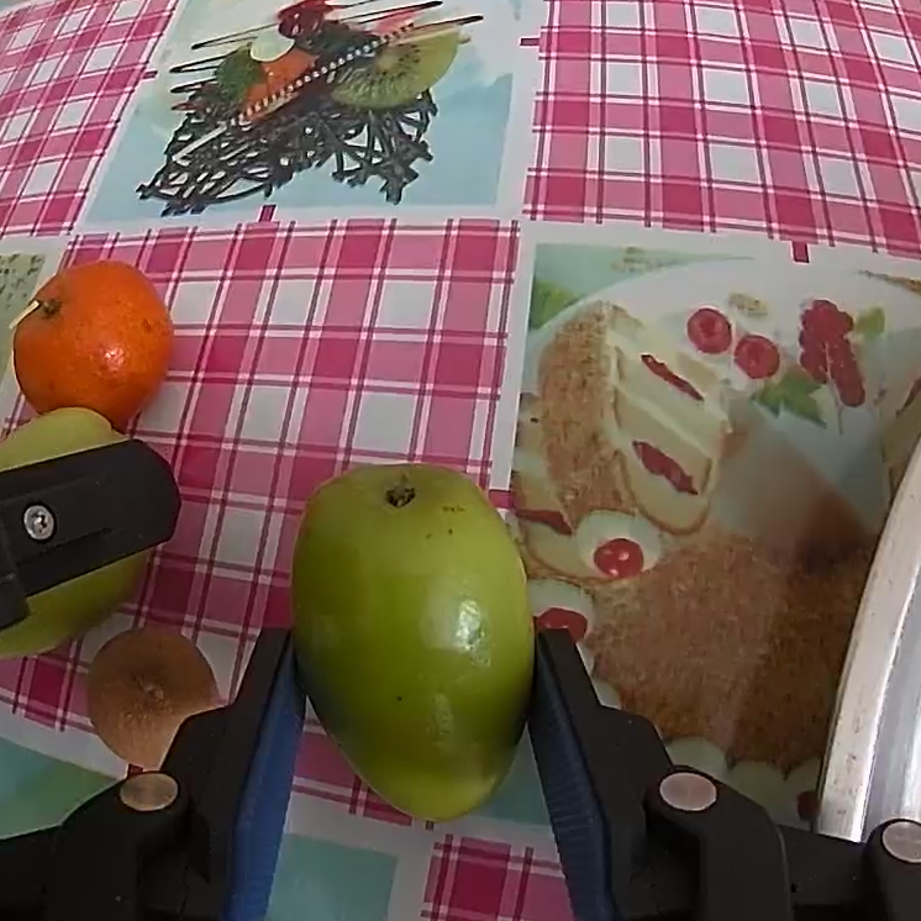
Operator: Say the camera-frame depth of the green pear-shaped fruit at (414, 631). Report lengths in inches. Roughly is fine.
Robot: The green pear-shaped fruit at (414, 631) sits about 4 in away.
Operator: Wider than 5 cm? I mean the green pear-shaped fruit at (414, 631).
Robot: Nope.
